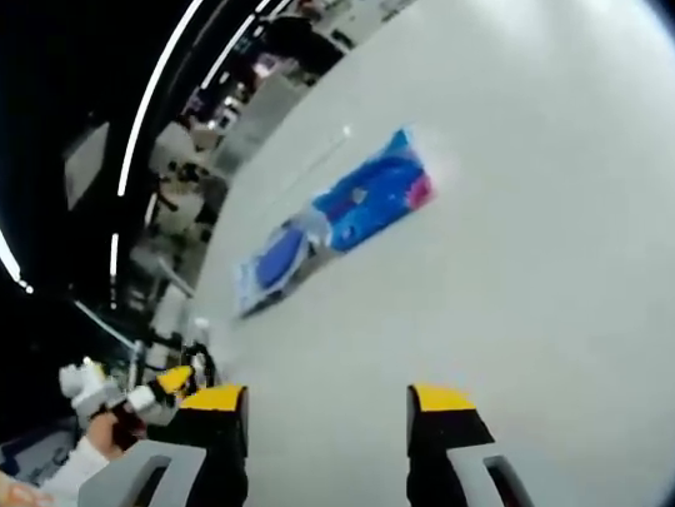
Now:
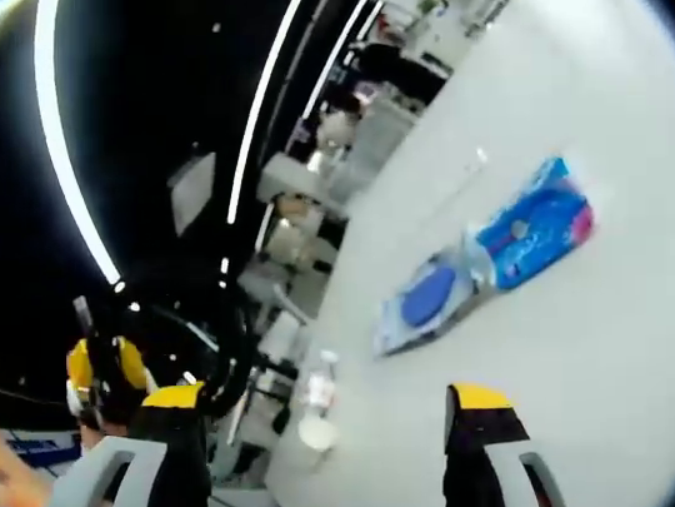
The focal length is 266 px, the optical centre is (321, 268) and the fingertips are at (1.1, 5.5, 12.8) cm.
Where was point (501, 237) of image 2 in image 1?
[338, 202]
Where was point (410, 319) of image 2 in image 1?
[262, 281]
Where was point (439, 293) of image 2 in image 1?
[286, 255]
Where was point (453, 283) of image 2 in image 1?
[298, 246]
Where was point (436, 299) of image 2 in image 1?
[284, 261]
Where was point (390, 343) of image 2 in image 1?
[245, 305]
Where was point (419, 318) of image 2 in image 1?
[269, 280]
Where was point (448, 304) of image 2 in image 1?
[292, 266]
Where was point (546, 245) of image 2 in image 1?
[382, 210]
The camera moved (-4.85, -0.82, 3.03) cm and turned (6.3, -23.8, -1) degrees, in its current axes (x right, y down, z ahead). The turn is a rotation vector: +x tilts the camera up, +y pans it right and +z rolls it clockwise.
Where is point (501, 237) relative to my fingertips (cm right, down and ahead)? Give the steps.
In image 1: (338, 202)
Lens distortion: too large to triangulate
Depth by eye ≈ 22.1 cm
Right of the camera ≈ 18.1 cm
Down from the camera ≈ -3.1 cm
Offset = (right, down, depth) - fingertips = (18.1, -3.1, 22.1) - (1.1, 5.5, 12.8) = (17.0, -8.6, 9.3) cm
Between the fingers? no
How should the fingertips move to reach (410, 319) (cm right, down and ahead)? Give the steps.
In image 1: (262, 281)
Lens distortion: too large to triangulate
Depth by eye ≈ 34.4 cm
Right of the camera ≈ 12.2 cm
Down from the camera ≈ 7.0 cm
Offset = (right, down, depth) - fingertips = (12.2, 7.0, 34.4) - (1.1, 5.5, 12.8) = (11.1, 1.5, 21.6) cm
Between the fingers? no
